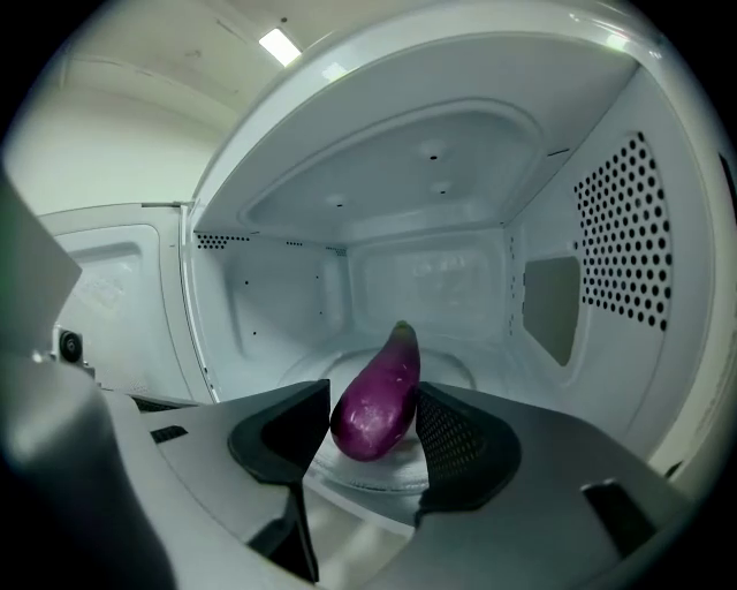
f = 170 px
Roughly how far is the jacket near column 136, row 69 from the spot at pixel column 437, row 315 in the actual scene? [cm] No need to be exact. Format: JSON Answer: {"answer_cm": null}
